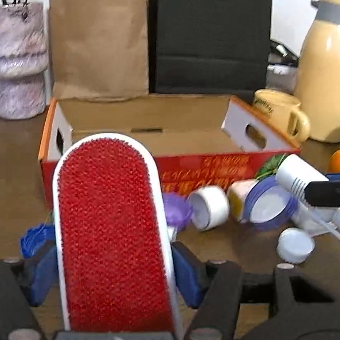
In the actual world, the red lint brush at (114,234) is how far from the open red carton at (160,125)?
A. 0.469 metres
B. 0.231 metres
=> A. 0.469 metres
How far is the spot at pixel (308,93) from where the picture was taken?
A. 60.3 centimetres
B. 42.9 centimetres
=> A. 60.3 centimetres
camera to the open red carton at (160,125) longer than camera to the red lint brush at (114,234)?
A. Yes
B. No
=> A. Yes
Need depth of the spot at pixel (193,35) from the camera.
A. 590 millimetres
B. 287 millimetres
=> A. 590 millimetres
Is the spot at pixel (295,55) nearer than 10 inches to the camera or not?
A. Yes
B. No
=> B. No
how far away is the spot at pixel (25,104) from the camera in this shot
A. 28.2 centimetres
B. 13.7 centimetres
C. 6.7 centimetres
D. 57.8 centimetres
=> D. 57.8 centimetres
